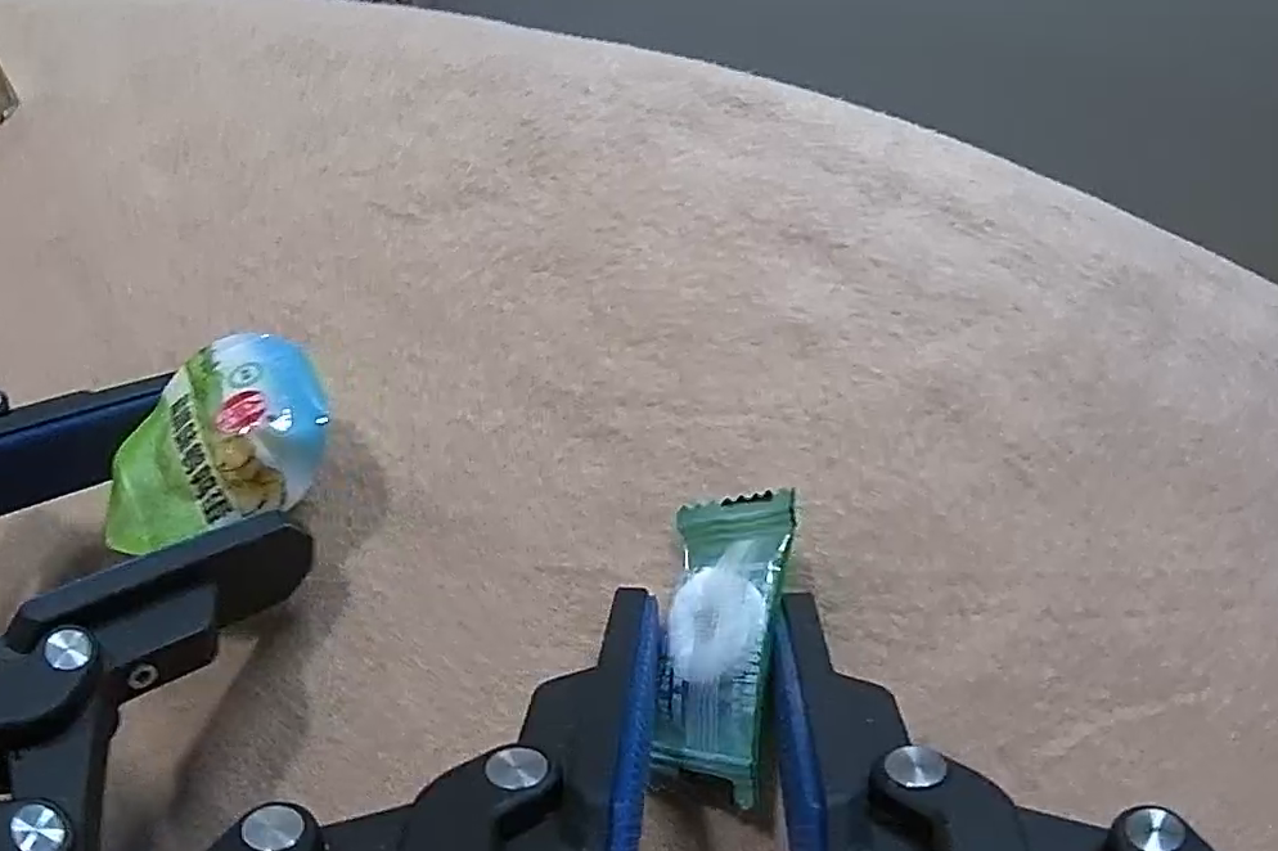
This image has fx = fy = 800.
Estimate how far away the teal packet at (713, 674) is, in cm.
11.2
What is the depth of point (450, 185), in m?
0.167
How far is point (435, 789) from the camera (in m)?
0.070
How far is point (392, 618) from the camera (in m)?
0.125
